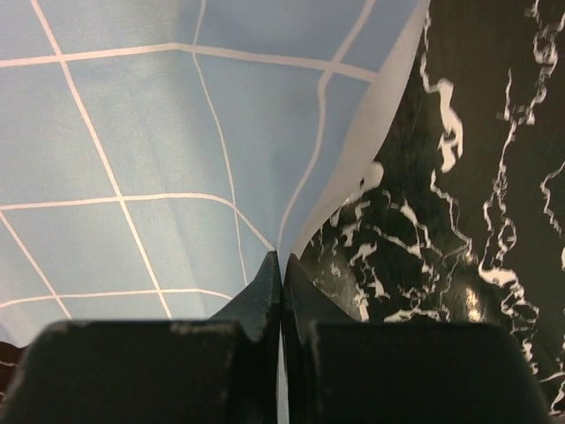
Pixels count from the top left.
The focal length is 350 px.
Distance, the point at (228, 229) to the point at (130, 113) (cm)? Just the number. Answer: 9.1
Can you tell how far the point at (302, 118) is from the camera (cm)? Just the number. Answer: 18.6
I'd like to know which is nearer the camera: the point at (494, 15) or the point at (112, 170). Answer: point at (494, 15)
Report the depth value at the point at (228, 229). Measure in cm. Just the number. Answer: 23.0
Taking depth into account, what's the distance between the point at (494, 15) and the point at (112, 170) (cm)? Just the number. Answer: 21.8
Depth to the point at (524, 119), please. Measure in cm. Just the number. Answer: 18.5
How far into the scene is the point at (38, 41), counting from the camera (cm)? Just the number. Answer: 16.7
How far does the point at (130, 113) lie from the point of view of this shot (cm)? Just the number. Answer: 18.8
